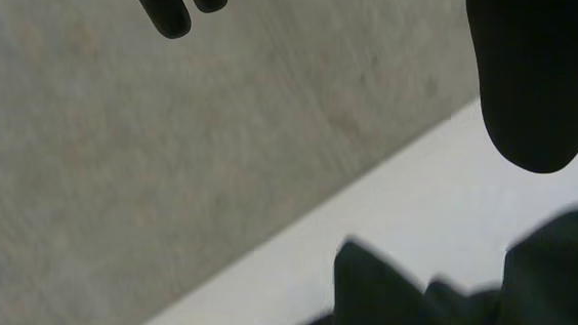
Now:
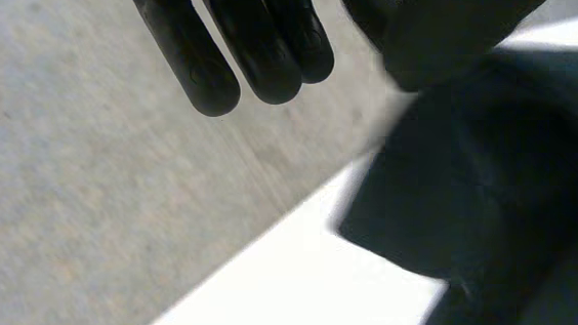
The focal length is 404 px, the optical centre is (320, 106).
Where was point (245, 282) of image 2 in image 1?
[315, 245]
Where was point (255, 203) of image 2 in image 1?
[324, 168]
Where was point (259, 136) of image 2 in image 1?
[333, 101]
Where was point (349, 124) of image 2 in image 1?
[423, 97]
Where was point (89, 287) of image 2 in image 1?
[162, 234]
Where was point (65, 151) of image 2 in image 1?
[146, 98]
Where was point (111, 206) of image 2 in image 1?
[186, 157]
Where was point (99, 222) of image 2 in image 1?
[175, 172]
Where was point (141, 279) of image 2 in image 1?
[210, 232]
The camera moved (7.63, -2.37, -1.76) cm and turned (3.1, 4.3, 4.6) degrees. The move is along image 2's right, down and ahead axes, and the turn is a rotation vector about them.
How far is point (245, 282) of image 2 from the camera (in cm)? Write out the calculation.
Match in image 1: (315, 245)
Lens distortion: small
Corrected for the turn = (315, 245) rotated by (-3.1, -4.3, -4.6) degrees = (297, 272)
Disparity in x = 297 - 245 = 52 px
Pixels from centre = 297 - 320 = -23 px
Depth = (focal length * move right - pixels from centre * move ahead) / disparity = (404 * 7.63 - (-23) * (-1.76)) / 52 = (3082.52 - 40.48) / 52 = 3042.04 / 52 = 58.5 cm
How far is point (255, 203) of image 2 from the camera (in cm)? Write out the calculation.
Match in image 1: (324, 168)
Lens distortion: small
Corrected for the turn = (324, 168) rotated by (-3.1, -4.3, -4.6) degrees = (299, 191)
Disparity in x = 299 - 255 = 44 px
Pixels from centre = 299 - 320 = -21 px
Depth = (focal length * move right - pixels from centre * move ahead) / disparity = (404 * 7.63 - (-21) * (-1.76)) / 44 = (3082.52 - 36.96) / 44 = 3045.56 / 44 = 69.2 cm
